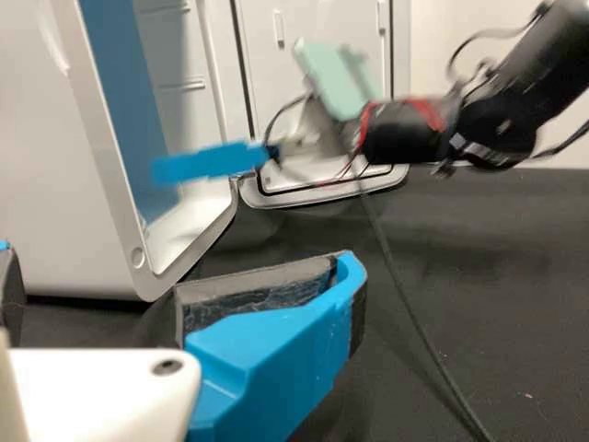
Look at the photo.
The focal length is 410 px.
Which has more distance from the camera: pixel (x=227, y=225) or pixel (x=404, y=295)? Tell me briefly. Probably pixel (x=227, y=225).
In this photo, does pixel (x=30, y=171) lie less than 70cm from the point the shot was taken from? Yep.
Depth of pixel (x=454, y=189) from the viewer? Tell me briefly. Looks like 60.4cm.
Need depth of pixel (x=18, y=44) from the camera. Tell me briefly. Its depth is about 29.8cm.
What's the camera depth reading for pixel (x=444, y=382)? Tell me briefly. 28.2cm, roughly.
